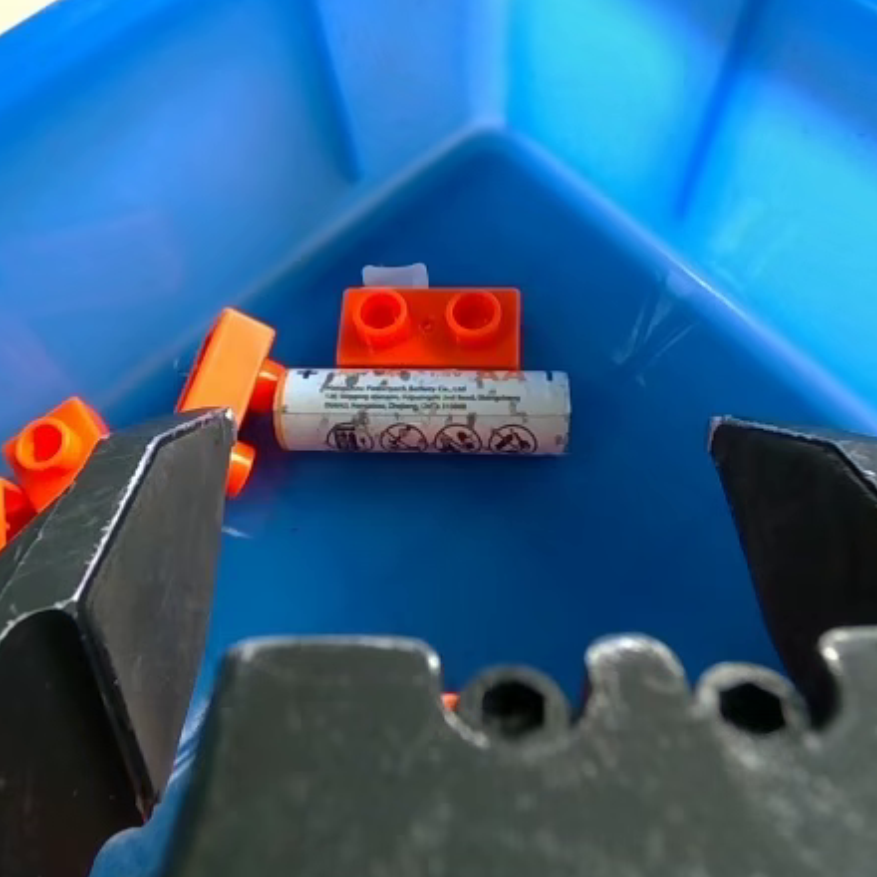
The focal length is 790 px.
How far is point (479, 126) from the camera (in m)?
0.175
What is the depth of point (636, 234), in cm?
16.2
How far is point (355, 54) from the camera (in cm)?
14.5
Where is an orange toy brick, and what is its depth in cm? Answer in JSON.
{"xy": [391, 325], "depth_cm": 14.0}
